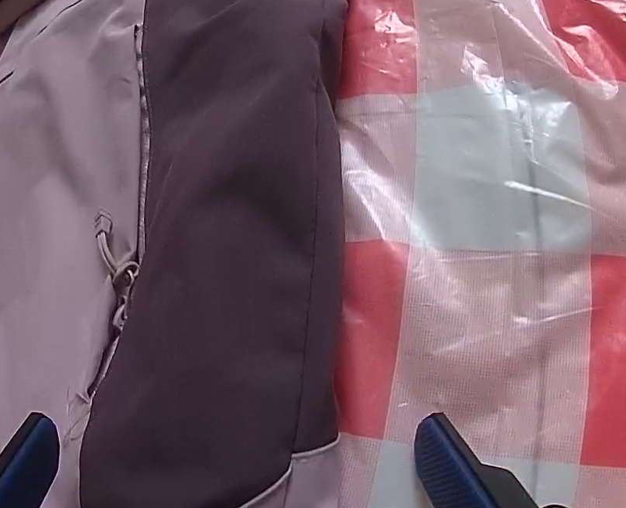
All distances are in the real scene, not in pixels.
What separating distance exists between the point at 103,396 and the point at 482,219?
124 mm

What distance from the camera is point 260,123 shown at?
0.136m

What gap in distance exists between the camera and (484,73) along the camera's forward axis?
155 mm

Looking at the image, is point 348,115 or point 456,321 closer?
point 456,321

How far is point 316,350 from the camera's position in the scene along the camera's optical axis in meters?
0.121

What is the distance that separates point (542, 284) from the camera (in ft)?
0.418

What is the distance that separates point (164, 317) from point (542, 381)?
0.345 feet

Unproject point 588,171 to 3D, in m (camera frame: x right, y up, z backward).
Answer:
(0.087, 0.027, -0.131)

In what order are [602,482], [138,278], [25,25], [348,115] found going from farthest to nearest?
[25,25] > [348,115] > [138,278] > [602,482]

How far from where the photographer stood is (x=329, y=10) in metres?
0.164

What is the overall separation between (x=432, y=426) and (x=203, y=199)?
0.279 ft

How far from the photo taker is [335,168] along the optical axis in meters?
0.143

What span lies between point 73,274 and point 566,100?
0.189 metres

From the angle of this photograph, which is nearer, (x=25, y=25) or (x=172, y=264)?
(x=172, y=264)

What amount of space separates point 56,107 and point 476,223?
0.191 meters

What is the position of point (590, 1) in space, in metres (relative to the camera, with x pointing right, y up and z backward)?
(0.112, 0.099, -0.144)

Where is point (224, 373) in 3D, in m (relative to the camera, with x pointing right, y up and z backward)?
(-0.021, -0.029, -0.114)

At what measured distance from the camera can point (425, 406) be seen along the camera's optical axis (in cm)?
12.7

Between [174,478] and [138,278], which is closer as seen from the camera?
[174,478]

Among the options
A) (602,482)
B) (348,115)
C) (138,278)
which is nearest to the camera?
(602,482)

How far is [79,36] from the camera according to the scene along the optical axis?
0.676 ft

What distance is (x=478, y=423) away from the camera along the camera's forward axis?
4.77 inches

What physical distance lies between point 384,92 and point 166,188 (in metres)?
0.085
